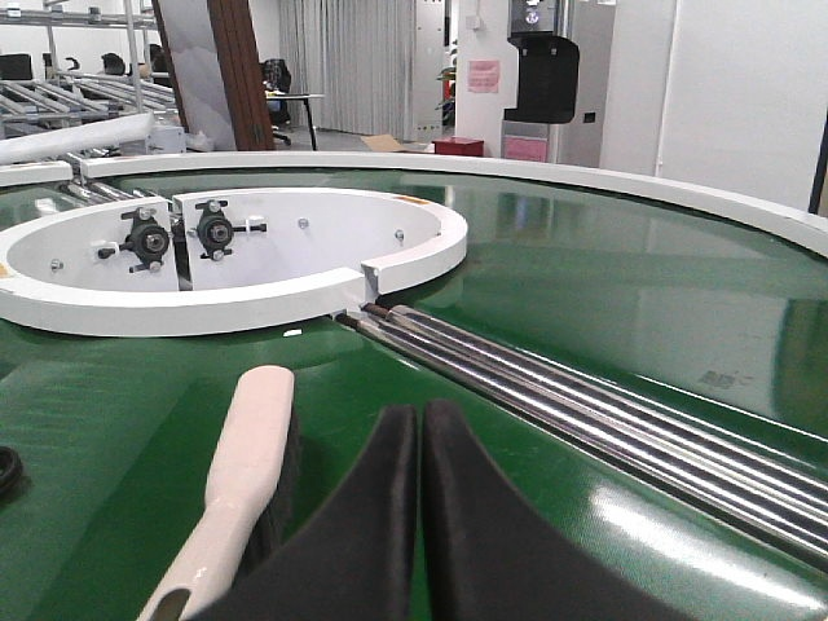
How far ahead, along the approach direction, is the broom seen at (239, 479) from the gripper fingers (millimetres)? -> 165 millimetres
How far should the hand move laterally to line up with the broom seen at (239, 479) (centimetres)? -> left by 8.6 centimetres
